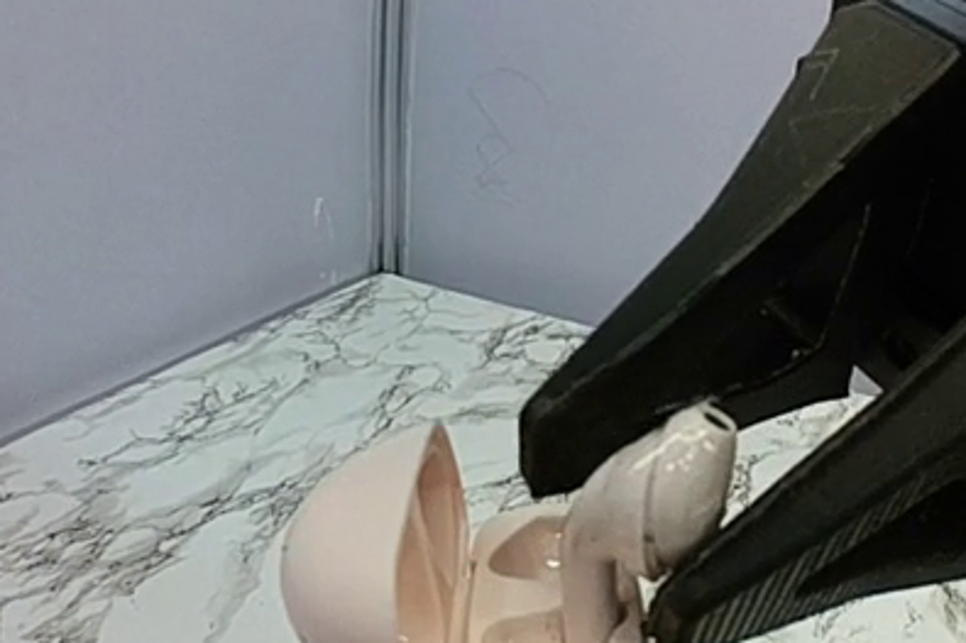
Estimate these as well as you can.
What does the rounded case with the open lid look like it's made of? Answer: It looks like it's made of smooth plastic.
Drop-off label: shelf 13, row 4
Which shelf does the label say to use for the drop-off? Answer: The label says to use shelf 13.
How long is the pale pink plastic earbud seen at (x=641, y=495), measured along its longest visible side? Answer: 0.027 m
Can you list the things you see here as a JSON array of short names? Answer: ["earbud", "open earbud case", "black gripper", "marble-patterned surface", "pale wall panels"]
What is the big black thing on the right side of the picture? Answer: A robot gripper
